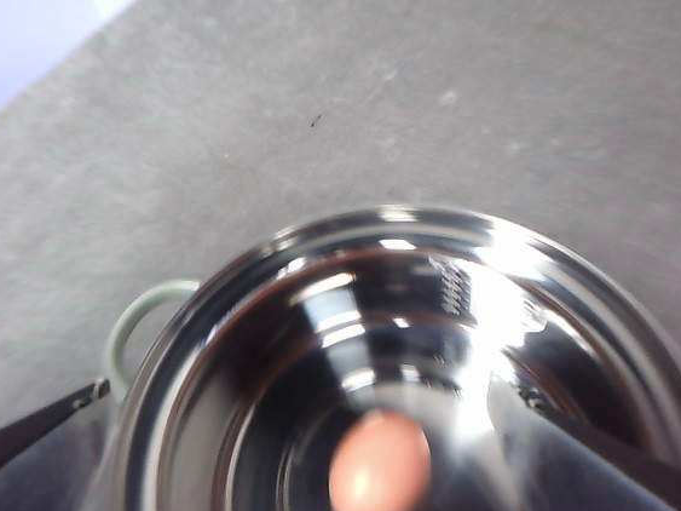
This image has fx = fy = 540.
1. Up-down offset from the TCP line to the brown egg at (380,470), per the wrist camera?
Options: 3.9 inches up | 3.9 inches down
3.9 inches down
2. Looking at the gripper, is the brown egg at (380,470) off to its left or its right?
Options: left | right
right
3. How deep is the brown egg at (380,470) relative to the fingertips, in the gripper's pointing direction?
Options: 7.9 inches | 0.8 inches | 1.7 inches | 3.6 inches
3.6 inches
